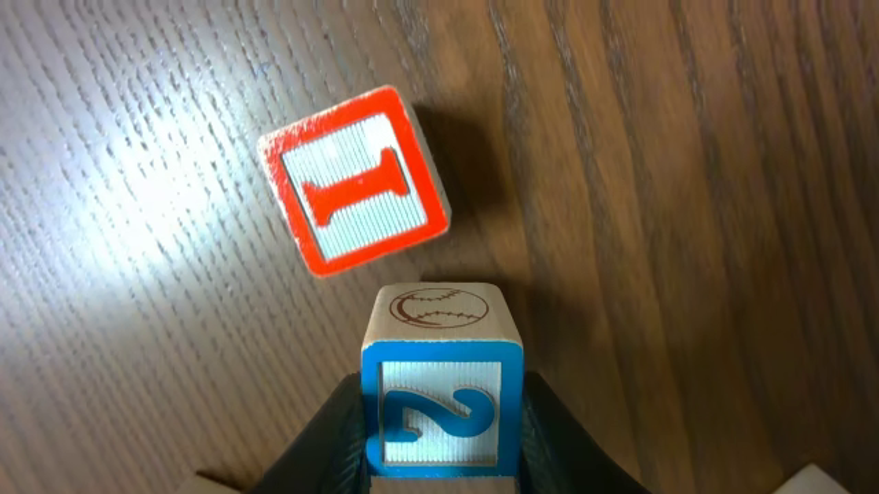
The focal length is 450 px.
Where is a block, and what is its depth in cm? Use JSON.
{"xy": [349, 166], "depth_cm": 8.5}
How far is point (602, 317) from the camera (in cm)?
12.0
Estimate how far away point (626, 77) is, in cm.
10.8
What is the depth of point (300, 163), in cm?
8.5
